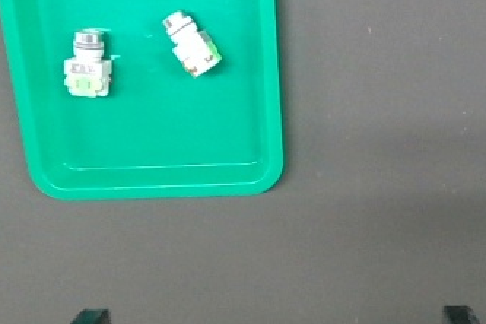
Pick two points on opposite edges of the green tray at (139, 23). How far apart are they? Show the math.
Actual size ≈ 26.5 cm
Endpoints: (3, 31), (274, 16)
Size in the image = √((274 − 3)² + (31 − 16)²) = 271 px
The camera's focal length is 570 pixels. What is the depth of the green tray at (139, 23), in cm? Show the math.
Depth = focal length × actual size / size in the image = 570 × 26.5 / 271 = 55.7 cm
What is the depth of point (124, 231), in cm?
62.9
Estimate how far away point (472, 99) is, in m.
0.588
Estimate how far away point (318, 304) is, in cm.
65.1
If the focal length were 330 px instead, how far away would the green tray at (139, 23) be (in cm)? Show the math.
Depth = focal length × actual size / size in the image = 330 × 26.5 / 271 = 32.3 cm
